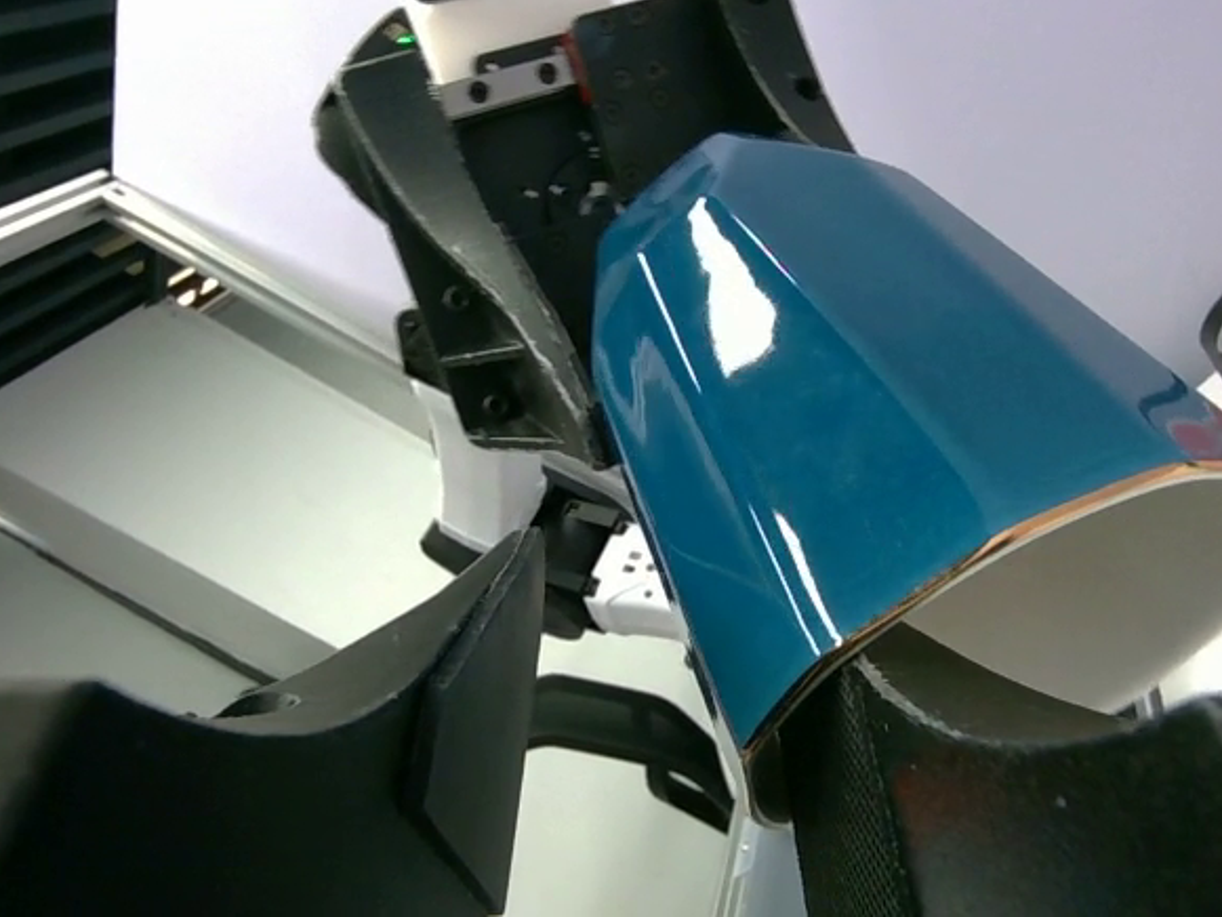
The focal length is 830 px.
- Hit the blue mug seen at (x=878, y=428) from its left side, as seen in the image: would it move toward the picture's middle?
- no
- If this photo were flipped top-to-bottom, on which side would the blue mug appear, left or right?
- right
